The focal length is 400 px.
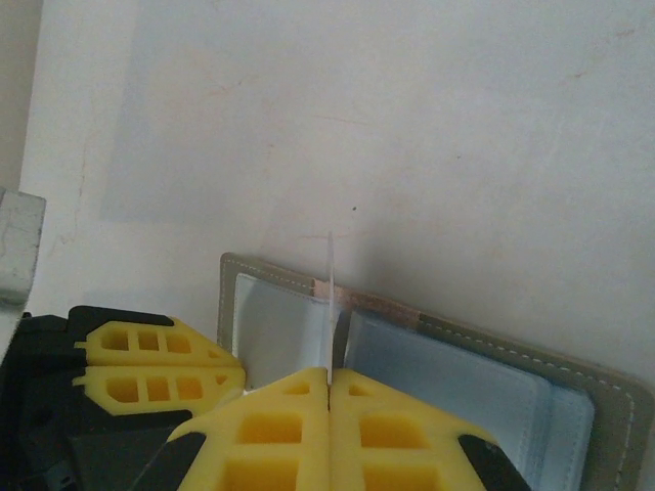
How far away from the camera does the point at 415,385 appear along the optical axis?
0.128 m

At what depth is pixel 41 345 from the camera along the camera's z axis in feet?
0.435

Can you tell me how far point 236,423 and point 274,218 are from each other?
117 millimetres

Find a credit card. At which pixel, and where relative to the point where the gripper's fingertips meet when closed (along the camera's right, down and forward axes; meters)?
(440, 394), offset (0.034, 0.012, 0.028)

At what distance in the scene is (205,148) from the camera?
214mm

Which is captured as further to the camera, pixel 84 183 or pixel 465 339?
pixel 84 183

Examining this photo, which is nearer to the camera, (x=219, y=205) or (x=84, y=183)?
(x=219, y=205)

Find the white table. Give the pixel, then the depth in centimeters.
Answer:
[461, 123], 12.2 centimeters

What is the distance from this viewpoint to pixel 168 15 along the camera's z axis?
24.7cm

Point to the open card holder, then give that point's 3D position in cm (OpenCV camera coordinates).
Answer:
[532, 358], at (5.6, 3.0, 10.7)

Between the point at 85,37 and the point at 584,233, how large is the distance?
408 millimetres

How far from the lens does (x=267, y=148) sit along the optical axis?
0.181m

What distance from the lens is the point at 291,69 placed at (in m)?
0.173

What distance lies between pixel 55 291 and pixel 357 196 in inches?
14.01

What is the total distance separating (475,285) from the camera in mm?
118

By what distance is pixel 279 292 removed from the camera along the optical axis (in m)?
0.172

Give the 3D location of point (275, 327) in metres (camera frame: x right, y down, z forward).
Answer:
(-0.021, 0.035, 0.172)

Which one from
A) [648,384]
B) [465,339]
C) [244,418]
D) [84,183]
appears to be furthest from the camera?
[84,183]

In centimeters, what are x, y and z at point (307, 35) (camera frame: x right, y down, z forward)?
(-0.8, -8.8, 16.7)

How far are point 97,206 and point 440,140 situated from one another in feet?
0.934
